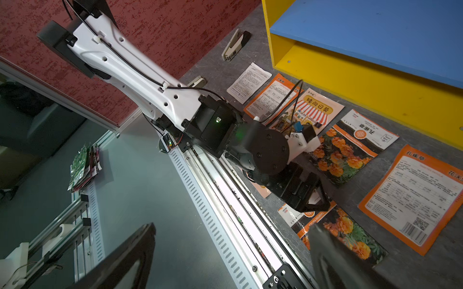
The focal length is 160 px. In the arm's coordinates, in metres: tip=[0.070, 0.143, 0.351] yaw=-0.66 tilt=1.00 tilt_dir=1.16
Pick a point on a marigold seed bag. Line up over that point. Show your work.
Marigold seed bag: at (346, 230)
Going straight down, the gripper lands at: (280, 235)
Error right in the image: about 0.134 m
Error up in the image: about 0.010 m
Image right, in the arm's axes = (cos(yaw), sin(yaw)) = (cos(-0.66), sin(-0.66)) = (0.790, -0.613)
Image up, in the arm's axes = (-sin(yaw), cos(yaw)) = (0.613, 0.790)
Move = error right * image right + error up * image up = 0.134 * (0.790, -0.613) + 0.010 * (0.613, 0.790) = (0.112, -0.074) m
Target = tip + move = (0.070, 0.143) + (0.112, -0.074) = (0.182, 0.069) m
Length of the move = sqrt(0.112^2 + (-0.074)^2) = 0.134 m
Lined up before moving (within 0.02 m)? 0.134 >= 0.02, so no
